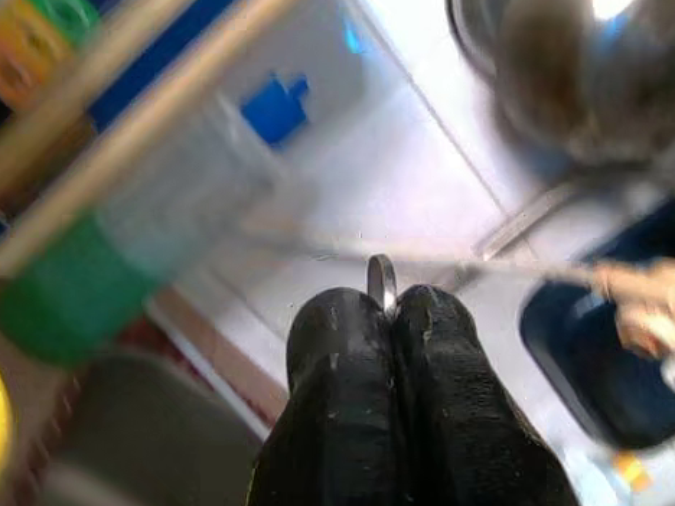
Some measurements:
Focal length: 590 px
the surface at x=483, y=270 to the surface at x=33, y=234 straight line ... 38.6 cm
depth at the surface at x=33, y=234 ... 28.8 cm
camera-to-surface at x=496, y=46 distance ... 41.1 cm
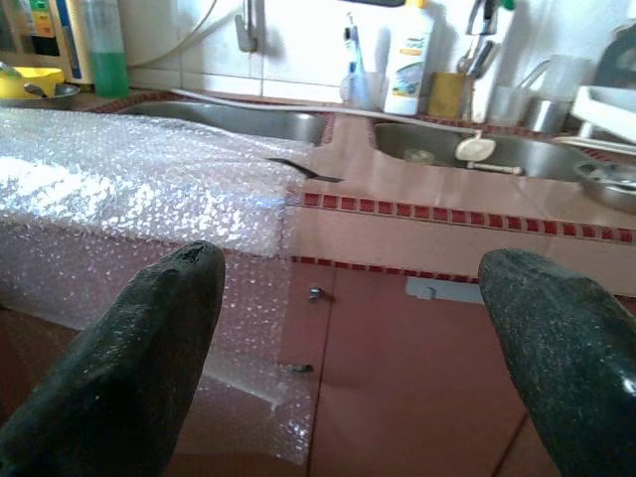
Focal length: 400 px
the surface at x=497, y=49 to the surface at x=281, y=314 straight line ... 66.1 cm
depth at the surface at x=368, y=268 ... 43.4 cm
camera-to-surface at x=497, y=49 distance ... 75.1 cm
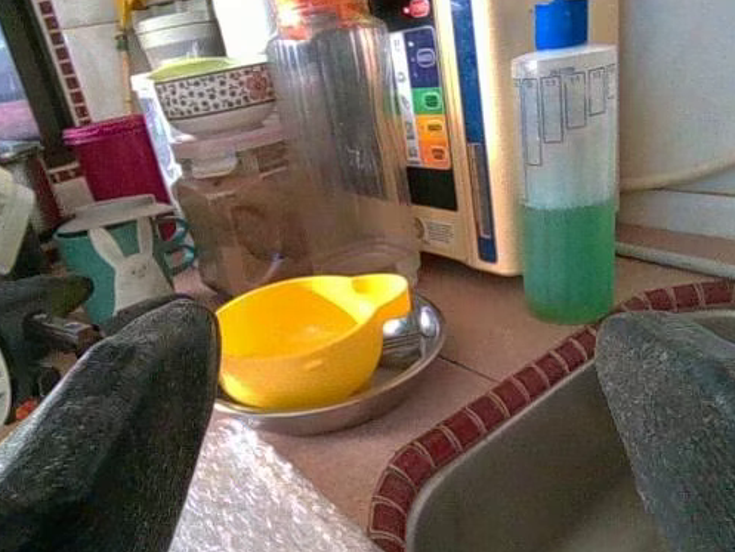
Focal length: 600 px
the surface at x=577, y=67 to the surface at x=459, y=321 straight line ... 17.8 cm
depth at the surface at x=203, y=14 ... 76.5 cm
camera-to-surface at x=117, y=339 distance ... 7.6 cm
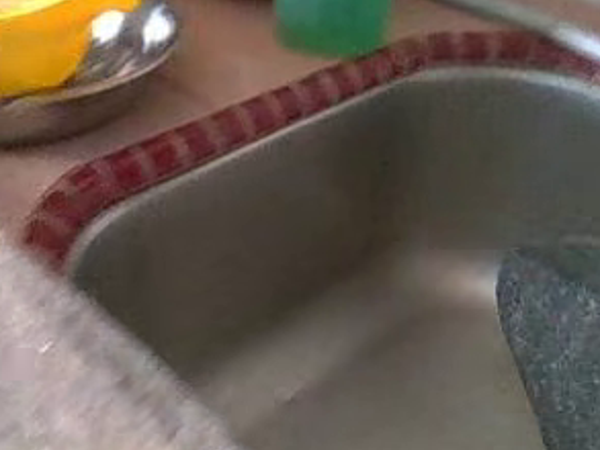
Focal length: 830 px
the surface at x=429, y=15 to the surface at x=207, y=299 straight line ... 21.3 cm
depth at the surface at x=97, y=199 ... 31.0 cm
camera-to-surface at x=314, y=350 distance ... 44.8 cm
